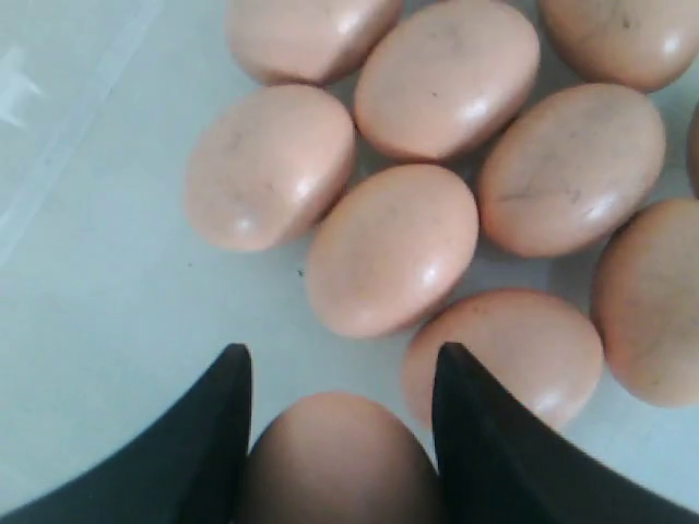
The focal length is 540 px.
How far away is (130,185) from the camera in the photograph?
19.9 centimetres

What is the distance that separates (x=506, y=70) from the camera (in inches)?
5.75

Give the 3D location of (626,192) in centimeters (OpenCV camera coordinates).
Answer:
(7.3, -1.2, 14.2)

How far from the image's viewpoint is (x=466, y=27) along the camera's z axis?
147 mm

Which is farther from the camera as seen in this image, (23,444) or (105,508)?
(23,444)

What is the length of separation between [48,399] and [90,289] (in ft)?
0.14

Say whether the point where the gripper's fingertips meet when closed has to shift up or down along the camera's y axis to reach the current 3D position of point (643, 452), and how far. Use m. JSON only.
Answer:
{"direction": "down", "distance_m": 0.038}

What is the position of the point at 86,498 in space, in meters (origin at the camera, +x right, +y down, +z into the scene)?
(-0.030, 0.030, 0.062)

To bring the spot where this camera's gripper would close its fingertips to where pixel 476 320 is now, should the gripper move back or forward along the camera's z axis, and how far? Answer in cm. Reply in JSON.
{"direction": "forward", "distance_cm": 2.7}

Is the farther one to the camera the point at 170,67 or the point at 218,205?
the point at 170,67

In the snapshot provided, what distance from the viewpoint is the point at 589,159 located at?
141 millimetres

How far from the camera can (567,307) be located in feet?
0.48

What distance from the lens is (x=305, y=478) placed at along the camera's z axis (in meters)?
0.07

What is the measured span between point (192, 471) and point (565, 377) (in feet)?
0.34

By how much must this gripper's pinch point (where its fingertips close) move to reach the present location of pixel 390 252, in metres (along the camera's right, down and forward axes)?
(0.012, -0.028, 0.026)

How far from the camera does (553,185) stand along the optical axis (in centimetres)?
14.1

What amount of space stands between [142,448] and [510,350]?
10.1 centimetres

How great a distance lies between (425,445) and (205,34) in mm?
172

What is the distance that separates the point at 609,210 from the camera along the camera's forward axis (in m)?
0.14

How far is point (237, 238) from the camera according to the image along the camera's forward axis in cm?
15.4

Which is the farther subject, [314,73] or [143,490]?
[314,73]

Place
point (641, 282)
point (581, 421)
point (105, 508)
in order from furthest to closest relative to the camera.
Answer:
point (581, 421)
point (641, 282)
point (105, 508)

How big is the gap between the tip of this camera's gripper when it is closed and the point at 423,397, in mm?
34

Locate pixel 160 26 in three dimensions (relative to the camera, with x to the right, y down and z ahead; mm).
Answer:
(-69, -79, 201)

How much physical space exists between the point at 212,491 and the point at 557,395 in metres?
0.10

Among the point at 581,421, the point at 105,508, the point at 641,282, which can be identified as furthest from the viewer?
the point at 581,421

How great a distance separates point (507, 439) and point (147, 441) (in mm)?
50
